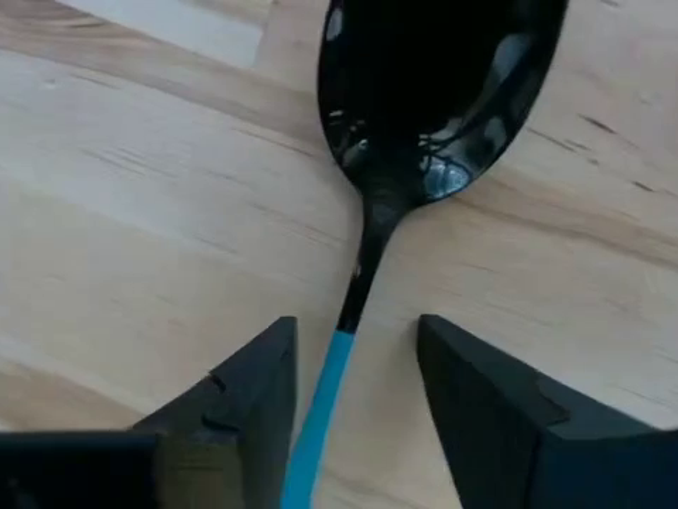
Q: If the teal handle at [300, 485] were pushed straight away from the spoon at [434, 64], which way would it move from the camera's view, right or left?
A: Left
Q: To wedge a folded napkin into the gap between the teal handle at [300, 485] and the spoon at [434, 64], which side of the spoon at [434, 64] should it go against, from the camera's view: right or left?
A: Left
